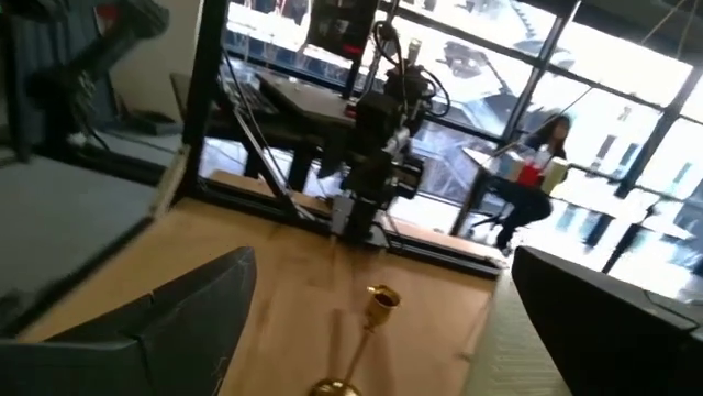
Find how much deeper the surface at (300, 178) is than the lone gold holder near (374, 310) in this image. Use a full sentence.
The surface at (300, 178) is more remote from the camera than the lone gold holder near (374, 310) by 0.92 m.
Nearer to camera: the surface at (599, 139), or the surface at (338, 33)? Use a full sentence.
When the surface at (599, 139) and the surface at (338, 33) are compared by distance to the camera, the closer is the surface at (338, 33).
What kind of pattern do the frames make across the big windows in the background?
A grid of dark bars
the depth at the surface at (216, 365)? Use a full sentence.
Looking through the camera, the surface at (216, 365) is about 0.08 m away.
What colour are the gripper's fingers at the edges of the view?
The gripper's fingers are black.
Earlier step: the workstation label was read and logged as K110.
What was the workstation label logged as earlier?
K110
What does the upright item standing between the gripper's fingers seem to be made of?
Shiny metal, perhaps brass
